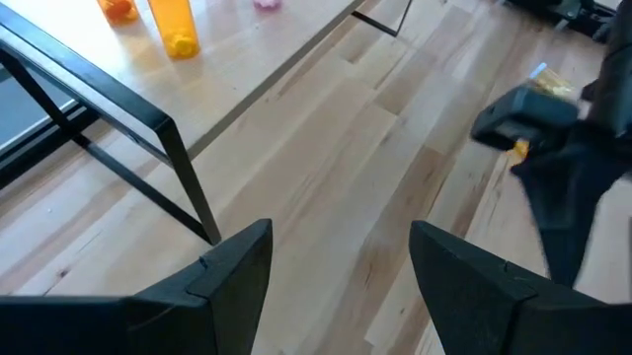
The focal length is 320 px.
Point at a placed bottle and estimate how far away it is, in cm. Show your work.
Location: (176, 34)
Endpoints: (160, 31), (194, 22)
Span in the image = √((194 − 160)² + (31 − 22)²) = 35 px
Real span ≈ 2.1 cm
Depth = focal length × real span ÷ span in the image = 320 × 2.1 ÷ 35 = 19.2 cm
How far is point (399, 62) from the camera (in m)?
0.456
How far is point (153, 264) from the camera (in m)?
0.283
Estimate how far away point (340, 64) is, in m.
0.441
